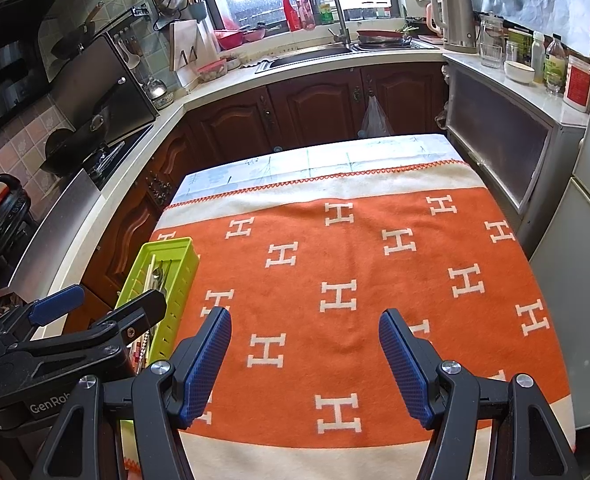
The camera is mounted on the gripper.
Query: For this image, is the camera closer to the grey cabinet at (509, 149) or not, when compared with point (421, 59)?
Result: Yes.
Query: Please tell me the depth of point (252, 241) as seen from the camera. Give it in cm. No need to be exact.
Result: 45 cm.
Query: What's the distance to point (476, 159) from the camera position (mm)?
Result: Its depth is about 808 mm.
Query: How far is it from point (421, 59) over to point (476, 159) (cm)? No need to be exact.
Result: Close to 46 cm.
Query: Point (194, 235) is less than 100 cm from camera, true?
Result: Yes.
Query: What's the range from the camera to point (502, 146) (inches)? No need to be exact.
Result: Its depth is about 26 in.
